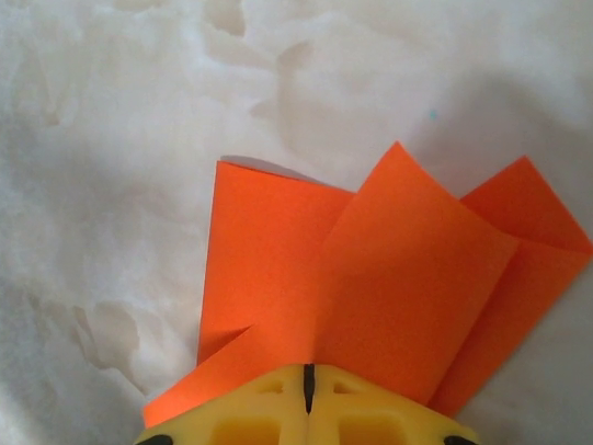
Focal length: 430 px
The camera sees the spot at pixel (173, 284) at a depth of 12.2 centimeters.
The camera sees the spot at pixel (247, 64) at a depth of 9.7 centimeters.
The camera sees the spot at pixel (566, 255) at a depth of 6.4 centimeters.
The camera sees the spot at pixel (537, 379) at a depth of 6.9 centimeters.
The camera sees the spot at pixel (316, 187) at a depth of 8.9 centimeters.
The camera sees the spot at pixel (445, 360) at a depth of 7.6 centimeters.
